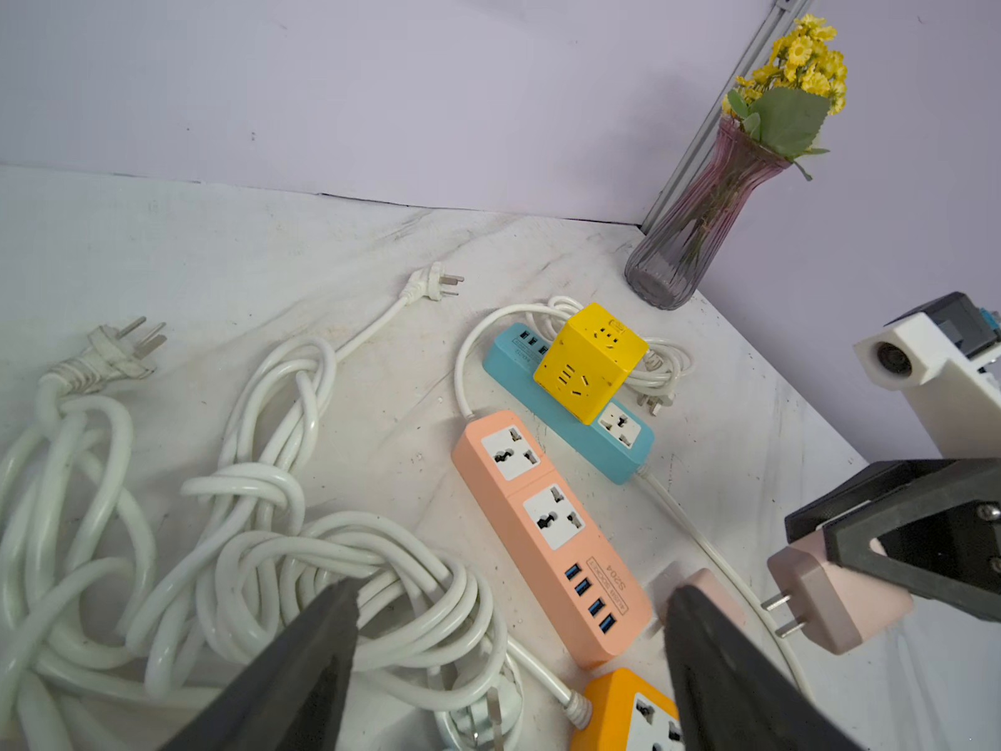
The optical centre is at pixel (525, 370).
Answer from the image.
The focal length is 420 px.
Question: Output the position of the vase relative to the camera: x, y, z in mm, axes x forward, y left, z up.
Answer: [578, -210, 142]

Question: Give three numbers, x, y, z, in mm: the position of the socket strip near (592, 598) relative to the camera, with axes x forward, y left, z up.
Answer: [249, -44, -127]

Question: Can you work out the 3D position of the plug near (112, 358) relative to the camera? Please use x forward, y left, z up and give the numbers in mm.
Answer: [233, 225, 6]

